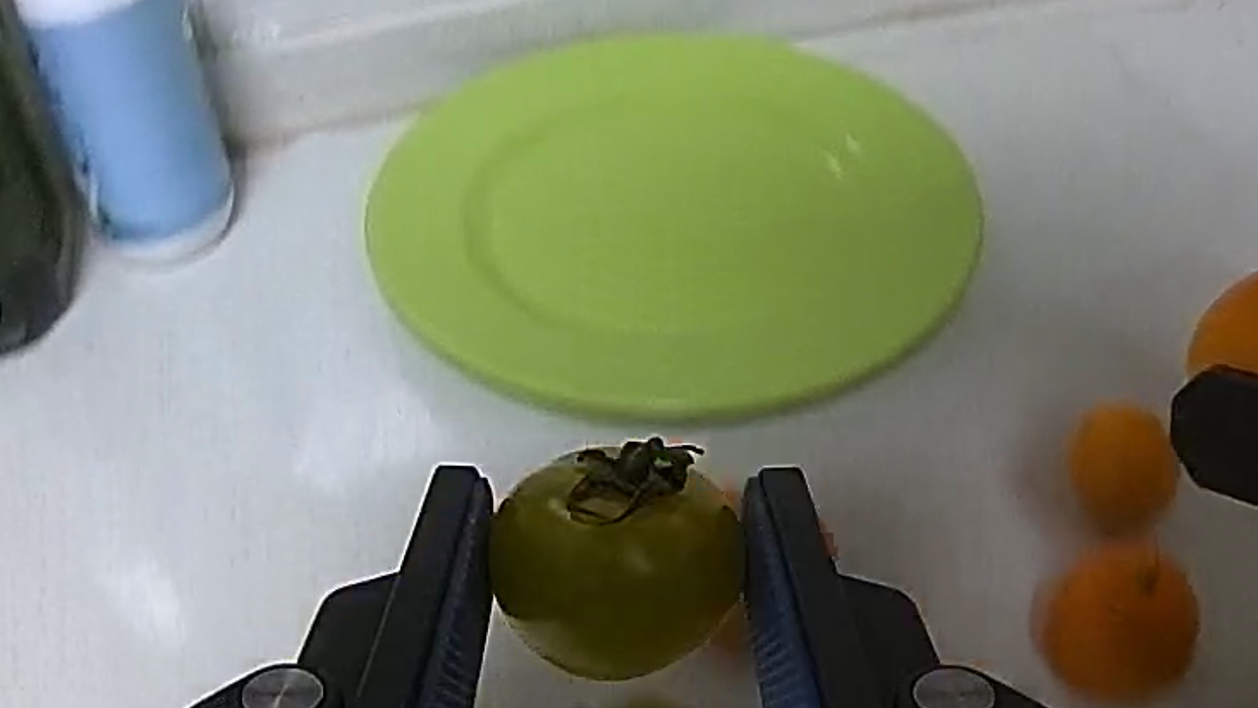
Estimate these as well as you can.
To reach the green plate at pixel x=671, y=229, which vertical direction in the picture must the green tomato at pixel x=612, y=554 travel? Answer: up
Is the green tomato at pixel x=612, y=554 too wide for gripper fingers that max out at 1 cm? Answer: yes
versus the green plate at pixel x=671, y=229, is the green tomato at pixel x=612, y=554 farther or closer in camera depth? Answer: closer
